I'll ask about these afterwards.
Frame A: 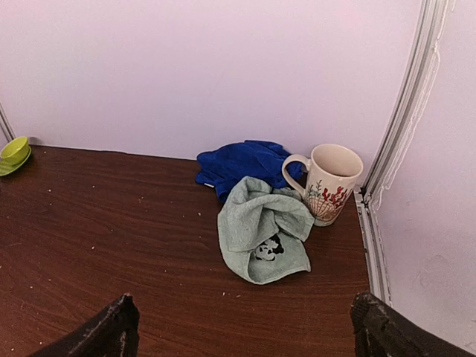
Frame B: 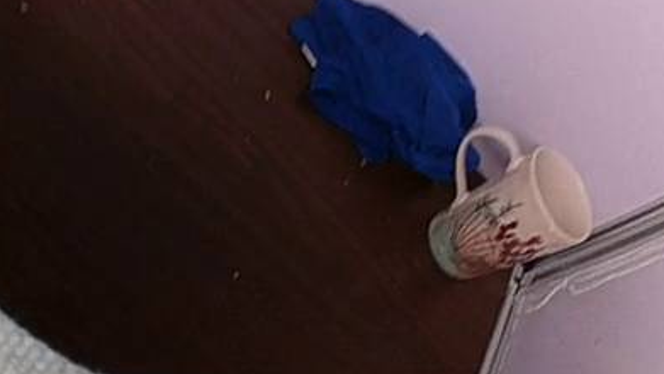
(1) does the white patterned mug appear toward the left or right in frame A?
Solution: right
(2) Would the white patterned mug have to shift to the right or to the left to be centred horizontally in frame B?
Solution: left
